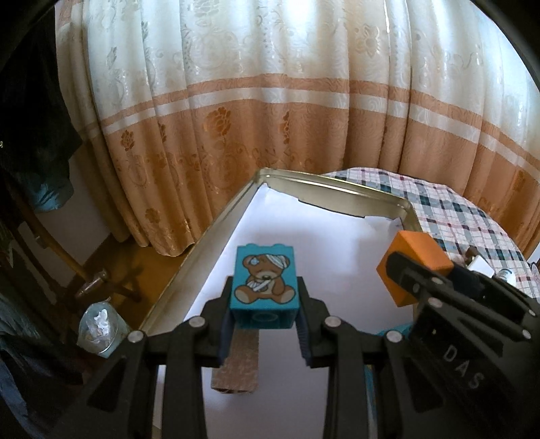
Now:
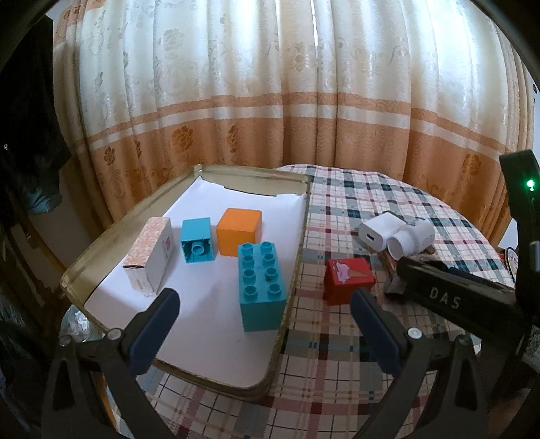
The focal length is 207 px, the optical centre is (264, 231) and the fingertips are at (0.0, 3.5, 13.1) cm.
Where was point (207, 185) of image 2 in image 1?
[276, 195]
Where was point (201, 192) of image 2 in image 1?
[269, 204]
